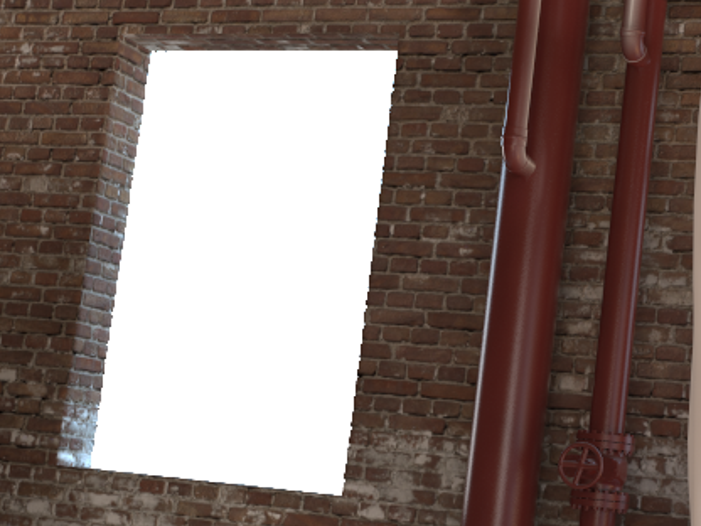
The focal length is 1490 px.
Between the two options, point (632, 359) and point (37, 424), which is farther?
point (37, 424)

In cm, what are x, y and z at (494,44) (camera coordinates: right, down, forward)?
(55, -84, 569)

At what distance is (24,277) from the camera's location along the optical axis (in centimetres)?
647

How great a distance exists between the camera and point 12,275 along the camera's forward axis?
649 centimetres

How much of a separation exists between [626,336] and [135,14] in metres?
2.67

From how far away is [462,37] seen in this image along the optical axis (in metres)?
5.76

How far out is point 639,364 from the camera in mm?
5207

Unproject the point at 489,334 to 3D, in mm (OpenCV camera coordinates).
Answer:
(487, 250, 5170)

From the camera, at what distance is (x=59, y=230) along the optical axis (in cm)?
643

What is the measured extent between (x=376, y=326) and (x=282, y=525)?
83 centimetres

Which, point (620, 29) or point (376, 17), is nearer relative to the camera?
point (620, 29)

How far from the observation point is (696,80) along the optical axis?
17.4 feet

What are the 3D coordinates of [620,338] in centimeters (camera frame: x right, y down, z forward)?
(92, 26, 501)

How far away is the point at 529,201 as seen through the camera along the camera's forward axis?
518 centimetres

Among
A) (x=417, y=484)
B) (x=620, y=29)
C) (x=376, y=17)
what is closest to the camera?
(x=620, y=29)

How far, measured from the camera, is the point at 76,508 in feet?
20.1

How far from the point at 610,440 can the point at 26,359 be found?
2.65 metres

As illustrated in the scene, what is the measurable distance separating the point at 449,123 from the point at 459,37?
34 centimetres

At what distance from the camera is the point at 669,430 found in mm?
5116

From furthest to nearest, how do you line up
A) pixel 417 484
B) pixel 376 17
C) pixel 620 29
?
pixel 376 17 > pixel 417 484 > pixel 620 29

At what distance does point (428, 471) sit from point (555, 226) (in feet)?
3.41

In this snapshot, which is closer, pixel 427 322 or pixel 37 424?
pixel 427 322

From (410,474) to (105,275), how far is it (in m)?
1.72
